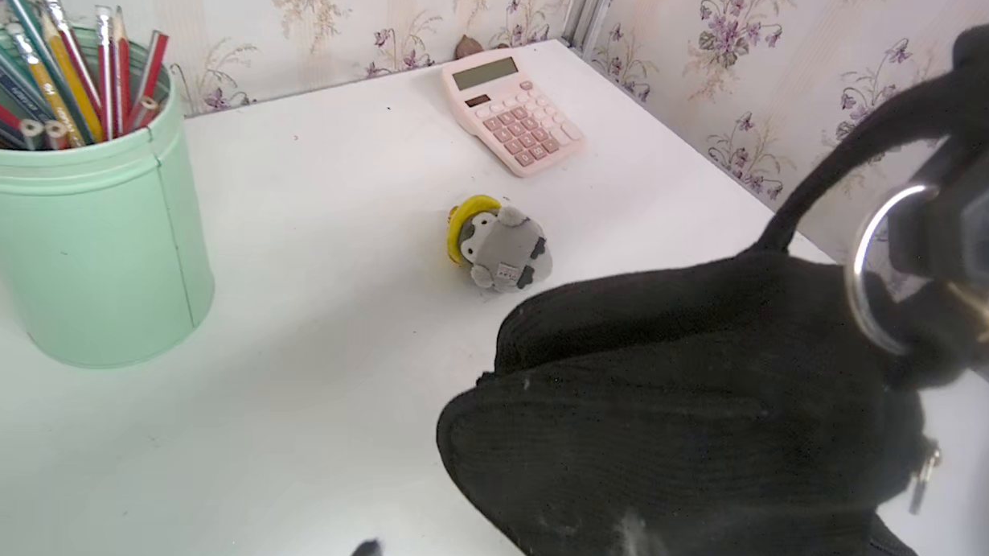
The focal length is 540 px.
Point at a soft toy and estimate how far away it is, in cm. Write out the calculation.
Location: (498, 246)
Edges: (458, 205), (534, 280)
Size in the image = √((534 - 458)² + (280 - 205)²) = 107 px
True size ≈ 8.3 cm
Distance = focal length × true size / size in the image = 540 × 8.3 / 107 = 41.9 cm
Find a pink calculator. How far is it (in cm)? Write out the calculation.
Location: (503, 109)
Edges: (464, 58), (551, 166)
Size in the image = √((551 - 464)² + (166 - 58)²) = 139 px
True size ≈ 15.1 cm
Distance = focal length × true size / size in the image = 540 × 15.1 / 139 = 58.7 cm
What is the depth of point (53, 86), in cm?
28.1
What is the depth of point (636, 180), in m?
0.610
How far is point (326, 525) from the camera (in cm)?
30.8
